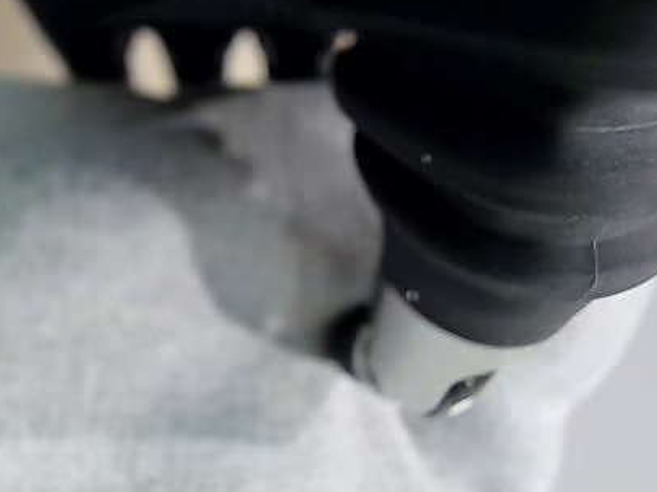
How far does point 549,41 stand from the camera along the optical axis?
0.192 ft

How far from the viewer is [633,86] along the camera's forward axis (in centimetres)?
6.2

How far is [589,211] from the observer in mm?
71

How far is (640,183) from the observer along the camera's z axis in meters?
0.071

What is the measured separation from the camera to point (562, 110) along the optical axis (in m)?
0.067

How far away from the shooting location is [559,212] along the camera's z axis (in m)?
0.071
